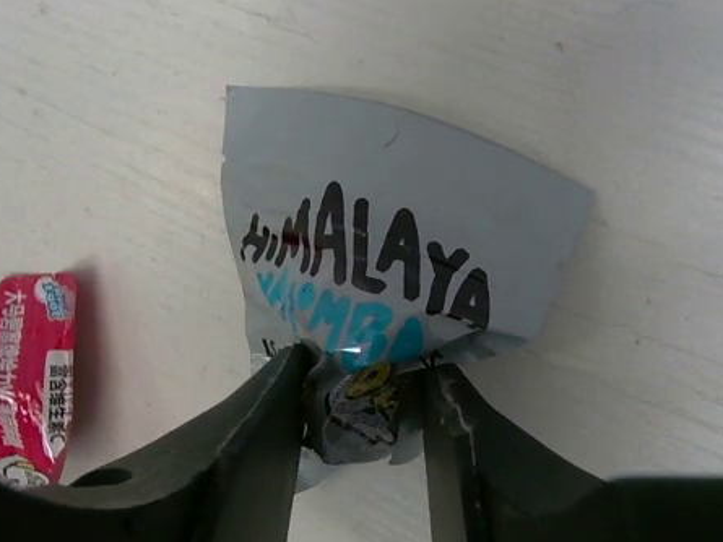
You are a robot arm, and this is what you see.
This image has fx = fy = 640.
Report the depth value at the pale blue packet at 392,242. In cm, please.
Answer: 13 centimeters, roughly.
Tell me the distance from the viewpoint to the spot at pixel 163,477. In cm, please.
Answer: Looks like 7 centimeters.
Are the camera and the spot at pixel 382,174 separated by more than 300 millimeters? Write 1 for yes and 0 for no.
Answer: 0
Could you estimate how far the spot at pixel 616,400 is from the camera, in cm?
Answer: Maybe 14 centimeters.
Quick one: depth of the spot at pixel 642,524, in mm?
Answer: Around 31 millimeters.
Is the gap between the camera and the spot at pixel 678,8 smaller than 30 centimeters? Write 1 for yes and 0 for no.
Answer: 1
